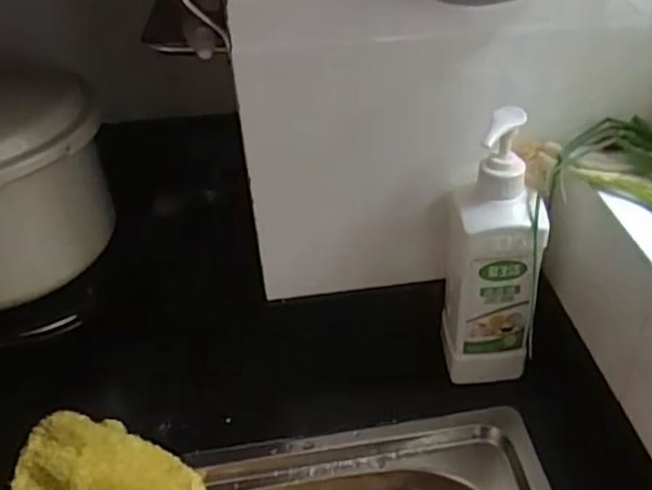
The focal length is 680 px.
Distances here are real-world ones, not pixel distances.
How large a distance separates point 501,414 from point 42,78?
573 millimetres

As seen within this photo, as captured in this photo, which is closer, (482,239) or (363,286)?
(482,239)

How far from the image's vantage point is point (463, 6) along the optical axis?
51.1 centimetres

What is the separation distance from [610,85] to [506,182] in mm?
140

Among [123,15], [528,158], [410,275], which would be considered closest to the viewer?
[528,158]

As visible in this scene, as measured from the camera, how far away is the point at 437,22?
530 mm

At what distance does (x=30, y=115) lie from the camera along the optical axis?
2.185 feet

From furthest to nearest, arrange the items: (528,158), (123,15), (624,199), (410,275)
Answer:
(123,15)
(410,275)
(528,158)
(624,199)

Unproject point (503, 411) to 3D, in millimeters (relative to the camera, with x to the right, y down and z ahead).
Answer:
(176, 164, 652)

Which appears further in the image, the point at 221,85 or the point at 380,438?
the point at 221,85

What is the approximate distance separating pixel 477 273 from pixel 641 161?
177 mm

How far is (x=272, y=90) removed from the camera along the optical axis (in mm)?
563

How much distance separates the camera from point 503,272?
1.955 feet

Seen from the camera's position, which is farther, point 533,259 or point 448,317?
point 448,317

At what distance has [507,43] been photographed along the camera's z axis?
55.1 centimetres

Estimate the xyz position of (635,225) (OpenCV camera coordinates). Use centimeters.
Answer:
(24.7, -1.5, 51.9)

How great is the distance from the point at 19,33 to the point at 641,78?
2.739ft

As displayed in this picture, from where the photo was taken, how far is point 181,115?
1.025 m

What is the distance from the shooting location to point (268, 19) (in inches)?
20.87

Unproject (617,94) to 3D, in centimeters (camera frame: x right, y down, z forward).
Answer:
(26.5, -13.6, 59.2)

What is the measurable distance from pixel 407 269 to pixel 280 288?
13.0 cm

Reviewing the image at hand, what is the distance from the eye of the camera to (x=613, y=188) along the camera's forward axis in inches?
22.00

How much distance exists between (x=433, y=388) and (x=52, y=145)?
1.505ft
